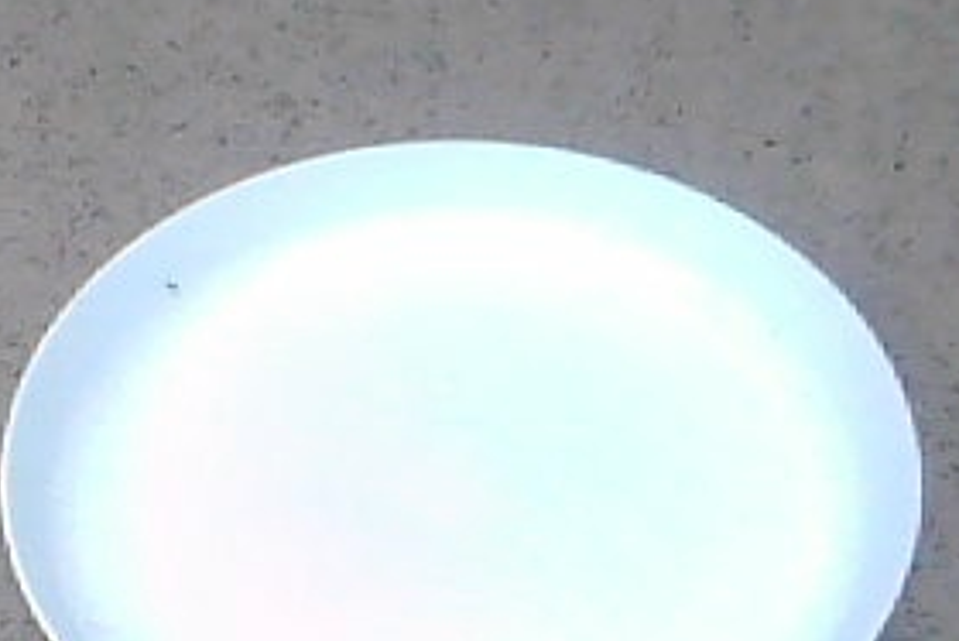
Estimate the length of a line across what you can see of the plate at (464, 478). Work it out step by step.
Physical size ≈ 18.2 cm
Edge pixels: (1, 491), (923, 491)
Apparent size = 923 − 1 = 922 px
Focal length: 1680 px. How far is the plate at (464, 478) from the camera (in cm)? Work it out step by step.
Distance = focal length × physical size ÷ apparent size = 1680 × 18.2 ÷ 922 = 33.2 cm
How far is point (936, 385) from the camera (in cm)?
37.1
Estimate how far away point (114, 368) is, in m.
0.376
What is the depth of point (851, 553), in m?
0.331
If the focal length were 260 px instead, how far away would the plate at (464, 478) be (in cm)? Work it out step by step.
Distance = focal length × physical size ÷ apparent size = 260 × 18.2 ÷ 922 = 5.1 cm
